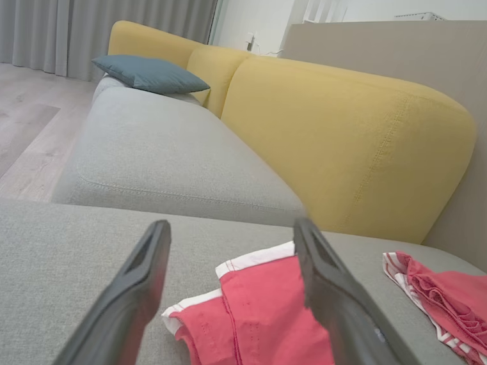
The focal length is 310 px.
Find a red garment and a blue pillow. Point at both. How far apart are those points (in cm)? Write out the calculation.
Red garment: at (467, 302), depth ≈ 37.2 cm
Blue pillow: at (151, 75), depth ≈ 158.2 cm
Offset across the image ≈ 103.1 cm
Depth offset = 158.2 - 37.2 = 121.0 cm
Distance = √(offset across the image² + depth offset²) = √(103.1² + 121.0²) = 159.0 cm
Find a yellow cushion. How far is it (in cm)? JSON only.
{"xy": [361, 135], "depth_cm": 69.9}
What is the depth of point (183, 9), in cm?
329.1
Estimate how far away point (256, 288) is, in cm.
26.9
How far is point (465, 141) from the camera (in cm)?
70.1
